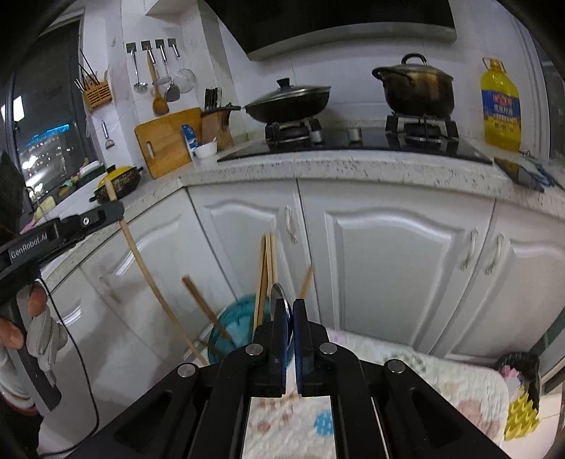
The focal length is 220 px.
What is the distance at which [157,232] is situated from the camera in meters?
0.65

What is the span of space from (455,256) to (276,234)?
0.47 metres

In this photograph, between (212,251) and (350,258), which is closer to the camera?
(350,258)

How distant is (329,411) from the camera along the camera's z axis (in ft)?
0.84

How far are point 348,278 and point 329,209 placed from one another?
0.694 ft

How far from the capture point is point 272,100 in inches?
21.84

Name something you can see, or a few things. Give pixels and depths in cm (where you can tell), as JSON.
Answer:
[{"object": "metal spoon", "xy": [277, 291]}, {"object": "patterned quilted cloth", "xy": [441, 374], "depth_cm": 24.1}, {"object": "chopstick", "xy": [148, 278]}]

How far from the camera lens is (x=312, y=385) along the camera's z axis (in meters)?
0.07

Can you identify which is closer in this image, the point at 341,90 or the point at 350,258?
the point at 350,258

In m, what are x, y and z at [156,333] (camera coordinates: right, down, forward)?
(-0.484, 0.310, 0.675)

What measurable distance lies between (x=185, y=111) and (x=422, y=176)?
3.556 ft

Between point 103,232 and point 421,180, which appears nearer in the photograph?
point 421,180

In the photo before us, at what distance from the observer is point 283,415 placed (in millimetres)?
265

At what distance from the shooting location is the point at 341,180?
0.42m

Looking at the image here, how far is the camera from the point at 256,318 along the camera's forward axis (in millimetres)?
293

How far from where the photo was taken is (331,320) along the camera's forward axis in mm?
758

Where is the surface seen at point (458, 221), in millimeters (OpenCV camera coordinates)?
(349, -59, 331)

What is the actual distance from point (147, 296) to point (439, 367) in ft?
2.72
